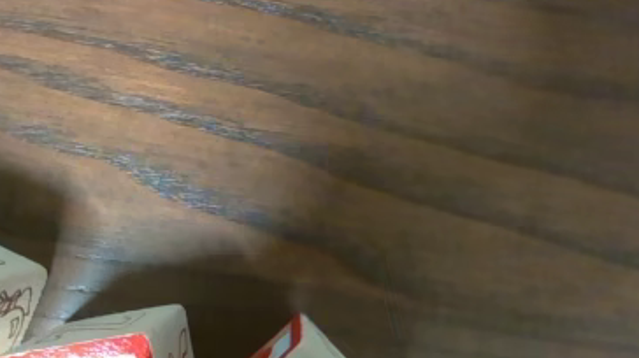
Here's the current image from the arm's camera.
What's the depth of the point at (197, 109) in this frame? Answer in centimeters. 12.9 centimeters.
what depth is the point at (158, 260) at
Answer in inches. 5.0 inches.
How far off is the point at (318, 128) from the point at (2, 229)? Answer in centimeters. 7.7 centimeters.
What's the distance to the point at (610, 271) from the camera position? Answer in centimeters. 13.0 centimeters.
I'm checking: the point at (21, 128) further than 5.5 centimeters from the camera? Yep.
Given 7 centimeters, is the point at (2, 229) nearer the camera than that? Nope.
